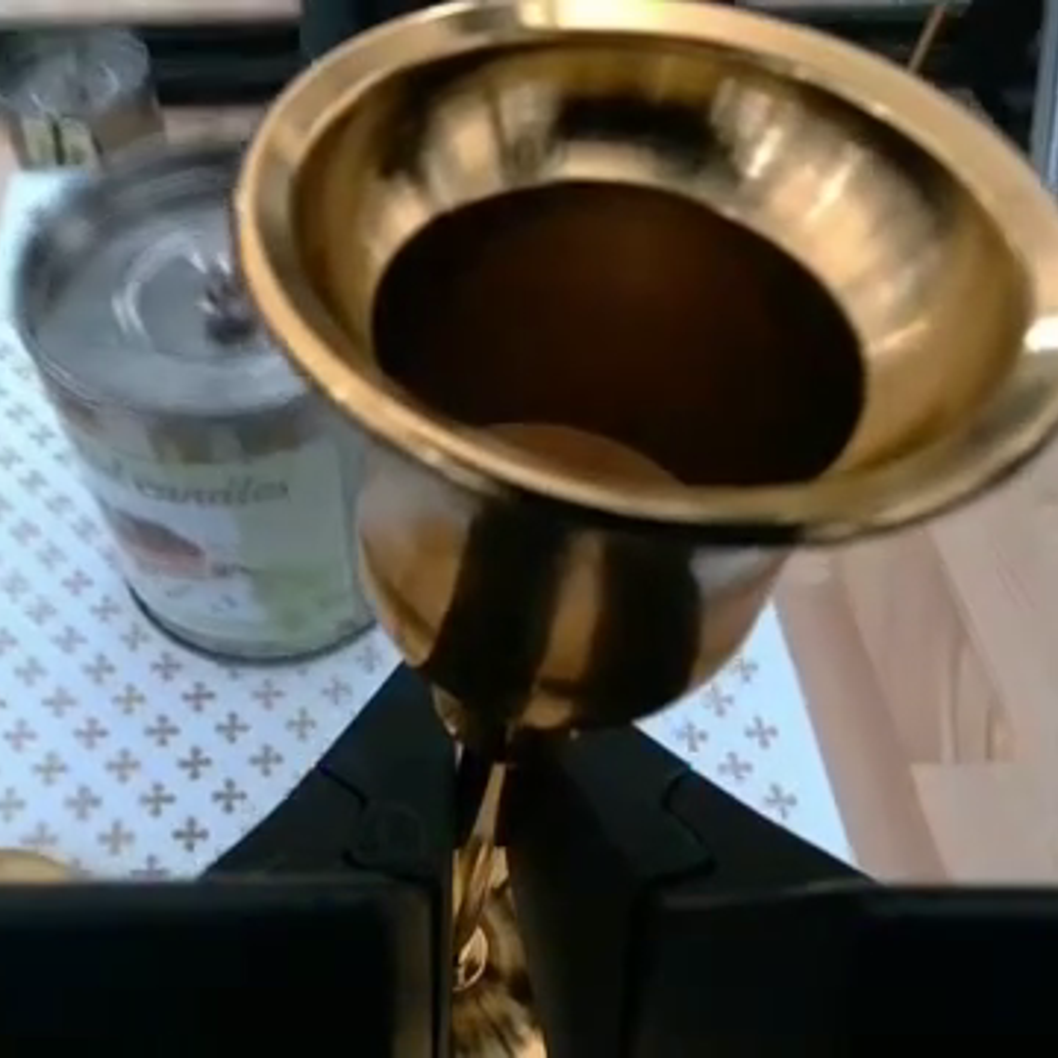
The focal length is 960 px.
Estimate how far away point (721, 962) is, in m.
0.048
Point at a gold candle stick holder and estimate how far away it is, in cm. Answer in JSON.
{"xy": [662, 295], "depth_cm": 8.6}
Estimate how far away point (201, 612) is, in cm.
20.7
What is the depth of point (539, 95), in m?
0.081
